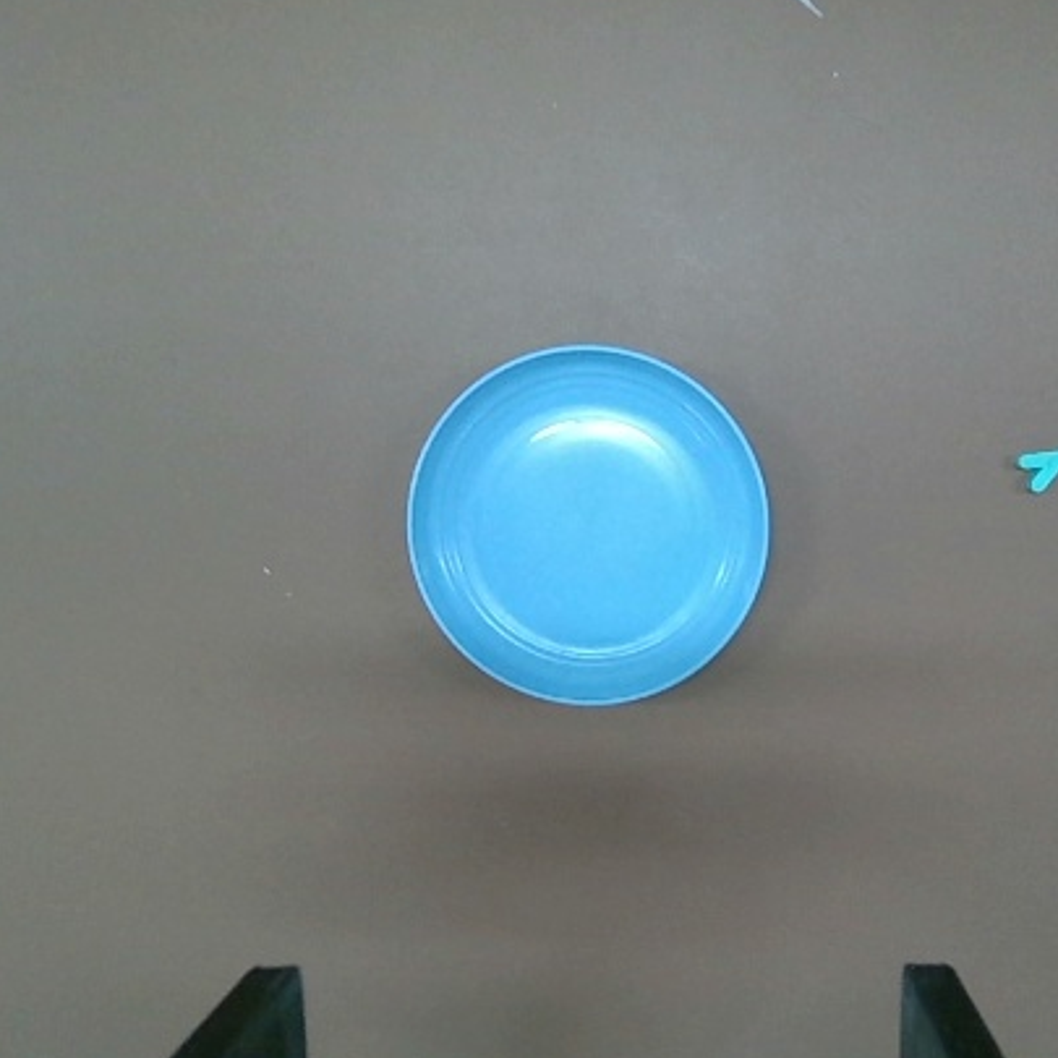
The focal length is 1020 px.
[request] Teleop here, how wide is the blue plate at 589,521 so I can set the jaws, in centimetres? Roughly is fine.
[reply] 20 centimetres
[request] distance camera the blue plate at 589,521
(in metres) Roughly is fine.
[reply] 0.57 metres
